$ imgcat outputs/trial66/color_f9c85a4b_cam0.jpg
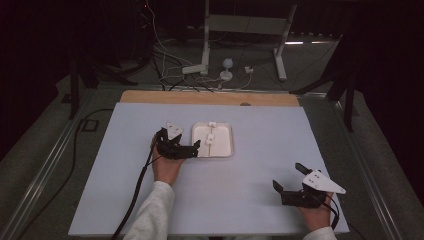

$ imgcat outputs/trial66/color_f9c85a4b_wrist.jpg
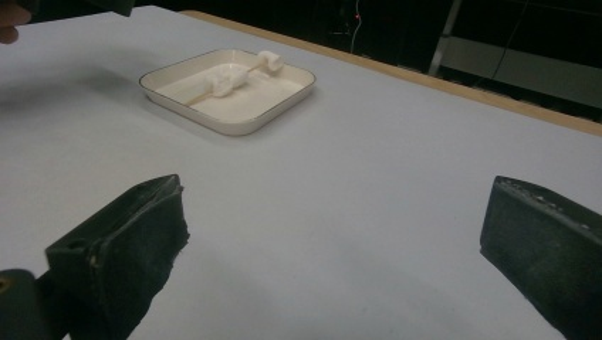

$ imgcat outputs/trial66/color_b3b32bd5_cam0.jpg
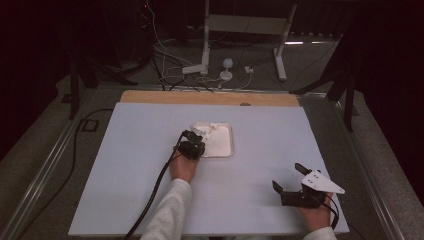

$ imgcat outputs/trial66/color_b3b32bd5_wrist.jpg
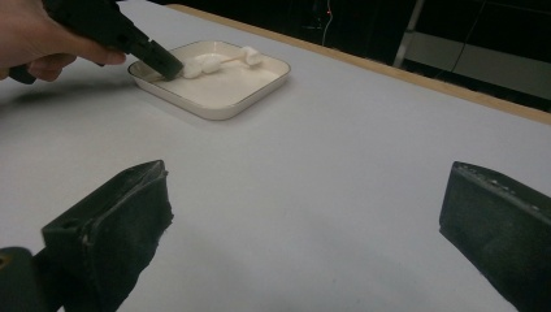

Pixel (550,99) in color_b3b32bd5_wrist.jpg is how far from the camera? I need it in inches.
approximately 51 inches
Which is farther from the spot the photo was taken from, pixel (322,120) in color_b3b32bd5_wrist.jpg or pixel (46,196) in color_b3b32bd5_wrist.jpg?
pixel (322,120) in color_b3b32bd5_wrist.jpg
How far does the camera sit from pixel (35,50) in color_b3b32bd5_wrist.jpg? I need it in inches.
approximately 9 inches
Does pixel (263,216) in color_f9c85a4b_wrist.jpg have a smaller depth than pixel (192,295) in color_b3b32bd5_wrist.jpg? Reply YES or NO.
NO
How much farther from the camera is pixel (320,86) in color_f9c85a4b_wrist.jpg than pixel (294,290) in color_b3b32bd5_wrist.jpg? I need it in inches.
9 inches
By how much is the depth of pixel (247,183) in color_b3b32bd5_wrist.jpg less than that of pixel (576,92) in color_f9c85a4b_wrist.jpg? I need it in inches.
43 inches
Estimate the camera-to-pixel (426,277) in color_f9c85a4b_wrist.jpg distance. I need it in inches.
approximately 7 inches
